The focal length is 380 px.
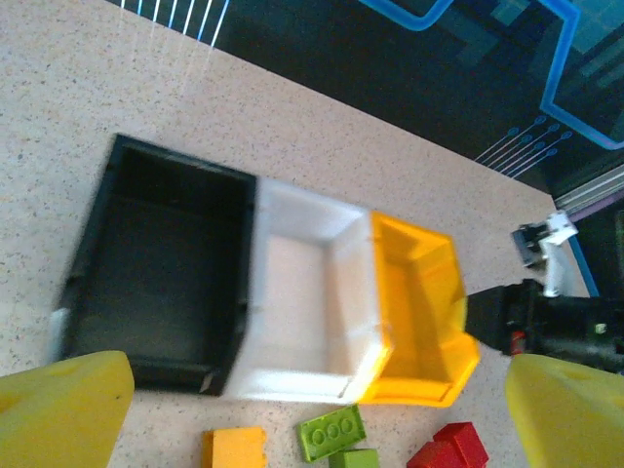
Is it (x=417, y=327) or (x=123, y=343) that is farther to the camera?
(x=417, y=327)

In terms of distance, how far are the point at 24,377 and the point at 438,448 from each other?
388 mm

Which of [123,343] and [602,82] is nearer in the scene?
[123,343]

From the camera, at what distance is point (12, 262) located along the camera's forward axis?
0.29 meters

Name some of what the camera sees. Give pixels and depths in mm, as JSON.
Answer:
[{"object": "green brick", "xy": [331, 431], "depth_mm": 341}, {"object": "yellow bin", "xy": [414, 312], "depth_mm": 448}, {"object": "white bin", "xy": [303, 312], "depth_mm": 389}, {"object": "black bin", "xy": [157, 274], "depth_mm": 333}]

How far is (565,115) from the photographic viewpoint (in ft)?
2.05

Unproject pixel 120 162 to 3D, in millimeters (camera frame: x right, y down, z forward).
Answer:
(-150, -56, 296)

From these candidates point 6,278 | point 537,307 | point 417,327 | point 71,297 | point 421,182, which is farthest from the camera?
point 421,182

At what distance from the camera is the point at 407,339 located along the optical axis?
0.43 meters

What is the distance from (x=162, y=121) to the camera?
0.41 meters

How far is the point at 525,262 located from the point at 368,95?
351mm

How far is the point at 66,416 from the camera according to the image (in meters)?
0.07

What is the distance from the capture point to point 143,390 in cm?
29.2

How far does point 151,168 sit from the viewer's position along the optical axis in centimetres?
32.0

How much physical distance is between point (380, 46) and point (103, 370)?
20.97 inches

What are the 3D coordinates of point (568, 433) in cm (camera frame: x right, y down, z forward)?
(4.9, 3.8, 7.1)

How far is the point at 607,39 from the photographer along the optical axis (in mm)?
507

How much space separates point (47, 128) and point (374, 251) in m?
0.33
